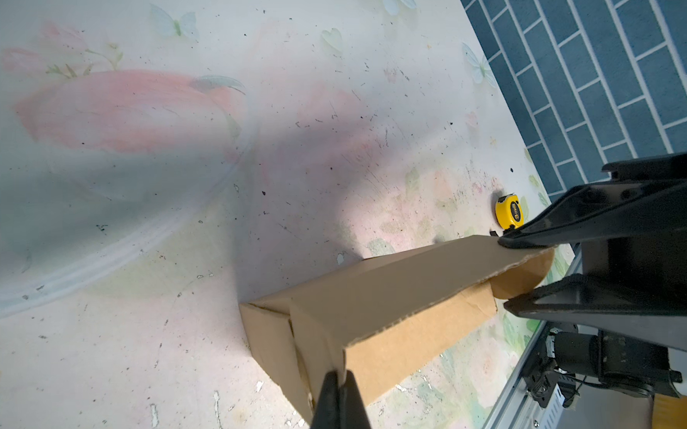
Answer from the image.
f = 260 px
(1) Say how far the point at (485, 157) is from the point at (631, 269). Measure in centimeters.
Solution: 38.7
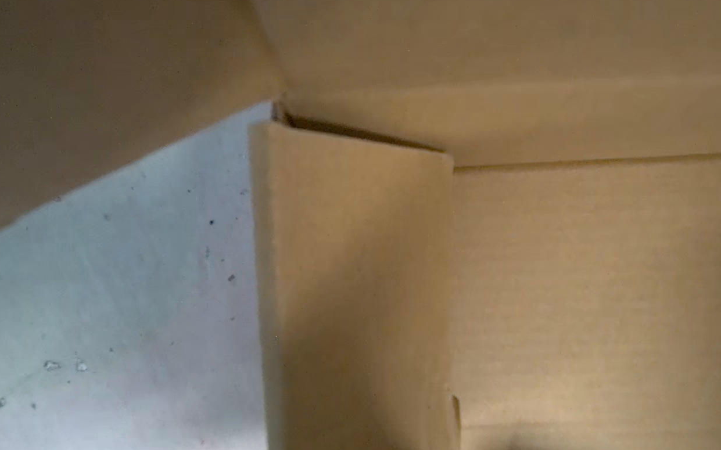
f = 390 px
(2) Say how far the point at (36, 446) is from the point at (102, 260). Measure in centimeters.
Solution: 6.3
